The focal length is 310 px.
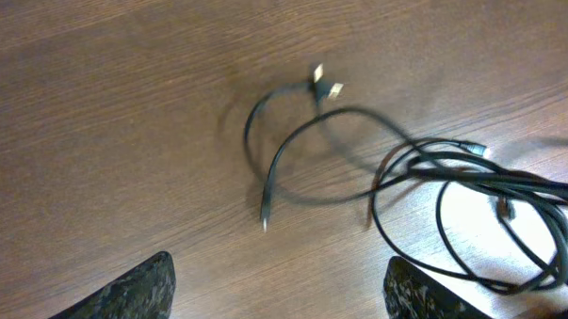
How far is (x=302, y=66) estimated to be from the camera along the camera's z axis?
36.4 cm

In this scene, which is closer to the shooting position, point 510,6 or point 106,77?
point 106,77

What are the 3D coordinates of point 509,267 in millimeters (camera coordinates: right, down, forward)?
(323, 155, 431)

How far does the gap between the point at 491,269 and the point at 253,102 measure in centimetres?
40.4

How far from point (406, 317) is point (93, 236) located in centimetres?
37.3

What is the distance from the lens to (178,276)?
37.1 centimetres

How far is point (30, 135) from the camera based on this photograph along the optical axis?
1.098ft

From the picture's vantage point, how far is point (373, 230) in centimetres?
39.7

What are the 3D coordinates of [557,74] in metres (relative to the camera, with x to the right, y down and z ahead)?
(0.369, -0.115, 0.408)

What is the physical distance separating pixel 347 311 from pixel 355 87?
29.2 cm

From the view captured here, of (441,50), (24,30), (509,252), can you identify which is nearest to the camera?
(24,30)

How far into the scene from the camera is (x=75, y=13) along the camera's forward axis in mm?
328

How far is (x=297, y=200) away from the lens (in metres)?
0.380

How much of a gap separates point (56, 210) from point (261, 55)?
294mm

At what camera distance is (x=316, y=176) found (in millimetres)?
380

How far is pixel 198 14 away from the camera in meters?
0.344

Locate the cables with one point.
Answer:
[427,171]

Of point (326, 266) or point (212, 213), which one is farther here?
point (326, 266)
